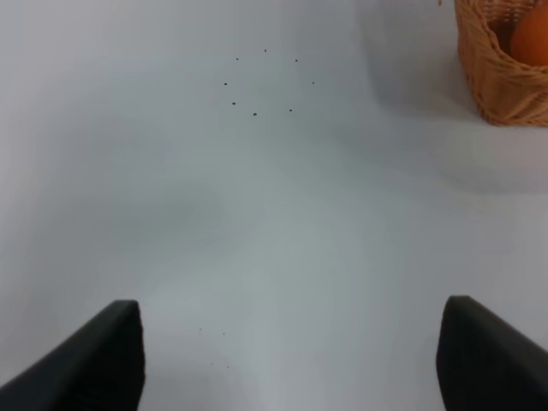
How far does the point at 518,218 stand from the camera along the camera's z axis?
1.419 feet

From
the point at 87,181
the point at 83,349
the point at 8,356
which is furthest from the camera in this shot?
the point at 87,181

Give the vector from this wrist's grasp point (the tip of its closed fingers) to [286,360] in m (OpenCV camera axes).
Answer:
(0.002, 0.075, 0.239)

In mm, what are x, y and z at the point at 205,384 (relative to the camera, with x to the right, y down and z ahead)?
(-50, 118, 352)

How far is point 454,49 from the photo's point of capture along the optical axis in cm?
54.0

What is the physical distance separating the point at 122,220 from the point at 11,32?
26.2 cm

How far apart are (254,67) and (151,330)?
435 mm

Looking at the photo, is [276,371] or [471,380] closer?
[471,380]

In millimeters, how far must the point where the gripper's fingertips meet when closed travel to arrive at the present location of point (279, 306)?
263

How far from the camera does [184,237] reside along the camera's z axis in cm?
41.1

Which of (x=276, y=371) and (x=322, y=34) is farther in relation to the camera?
(x=322, y=34)

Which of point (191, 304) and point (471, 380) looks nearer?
point (471, 380)

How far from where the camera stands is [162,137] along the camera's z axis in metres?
0.465

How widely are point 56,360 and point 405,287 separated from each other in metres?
0.334

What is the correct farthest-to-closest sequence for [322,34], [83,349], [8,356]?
1. [322,34]
2. [8,356]
3. [83,349]

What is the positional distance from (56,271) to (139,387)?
31.2 centimetres

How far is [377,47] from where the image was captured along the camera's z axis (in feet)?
1.766

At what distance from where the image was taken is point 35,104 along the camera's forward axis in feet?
1.576

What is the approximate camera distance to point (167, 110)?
48.2cm

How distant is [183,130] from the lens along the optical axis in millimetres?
470

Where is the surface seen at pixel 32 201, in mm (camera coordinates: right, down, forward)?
(-199, -6, 425)

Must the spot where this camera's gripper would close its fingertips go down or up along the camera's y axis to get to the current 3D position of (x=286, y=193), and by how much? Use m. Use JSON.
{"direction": "up", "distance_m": 0.044}

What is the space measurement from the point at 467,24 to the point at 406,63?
0.256 feet

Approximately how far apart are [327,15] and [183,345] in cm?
37.9

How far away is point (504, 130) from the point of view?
19.02 inches

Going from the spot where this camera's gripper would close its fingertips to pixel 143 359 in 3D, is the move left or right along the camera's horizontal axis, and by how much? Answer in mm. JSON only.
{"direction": "left", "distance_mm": 32}

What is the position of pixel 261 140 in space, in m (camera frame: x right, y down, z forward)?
(-0.015, -0.061, 0.467)
